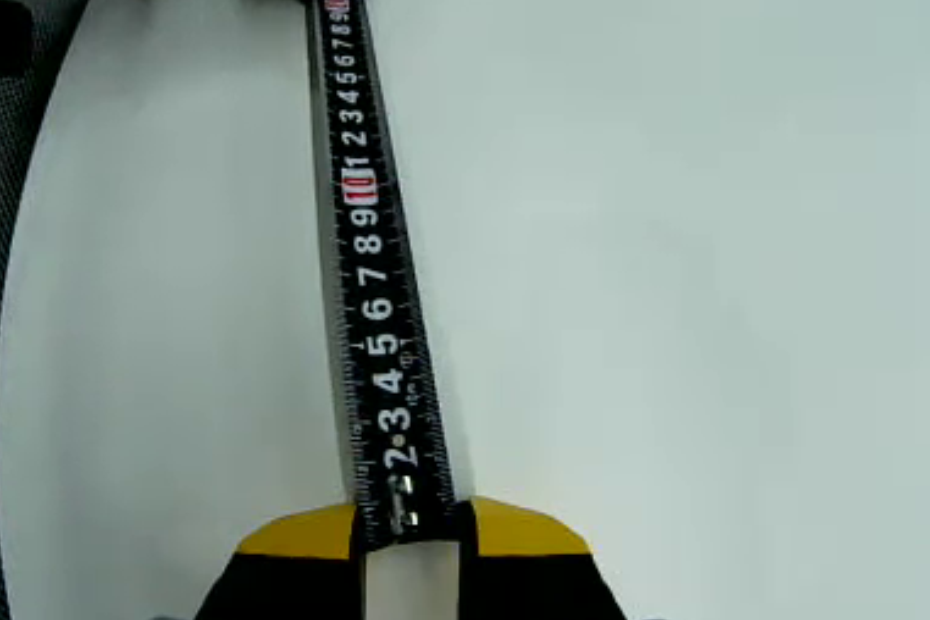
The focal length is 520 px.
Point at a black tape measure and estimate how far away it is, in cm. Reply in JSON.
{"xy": [403, 494], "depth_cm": 10.6}
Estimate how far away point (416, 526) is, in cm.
10.2
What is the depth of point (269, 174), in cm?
16.9
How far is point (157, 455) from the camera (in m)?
0.131
